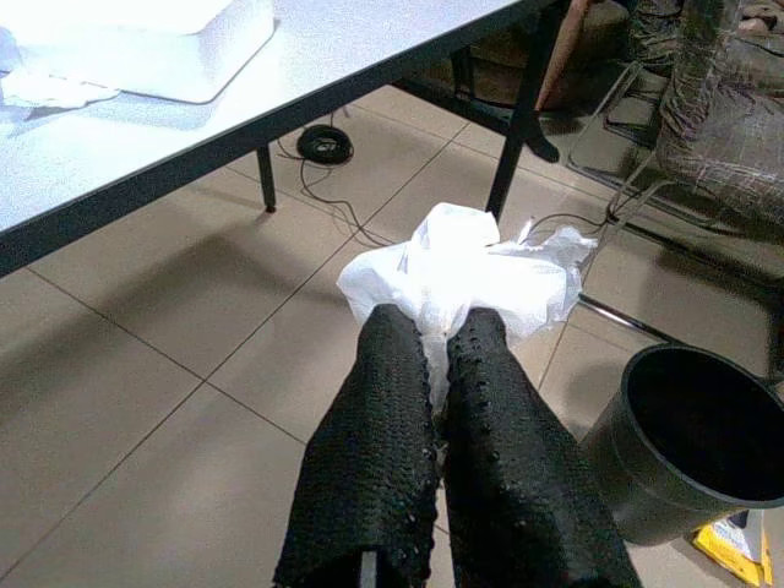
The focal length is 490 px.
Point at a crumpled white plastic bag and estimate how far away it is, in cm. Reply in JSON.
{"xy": [461, 275], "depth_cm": 8.9}
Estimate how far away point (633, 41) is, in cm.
127.0
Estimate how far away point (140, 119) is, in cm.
22.2
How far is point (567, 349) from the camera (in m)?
1.041
